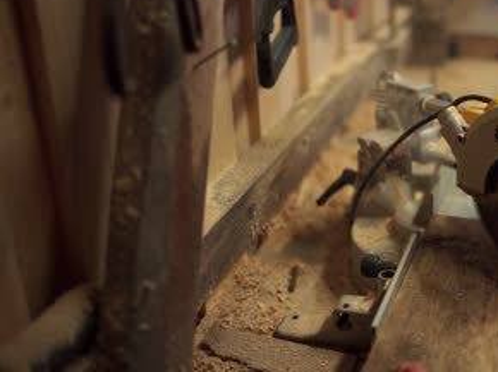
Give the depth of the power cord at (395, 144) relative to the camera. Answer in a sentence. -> From where the picture was taken, the power cord at (395, 144) is about 1.93 meters away.
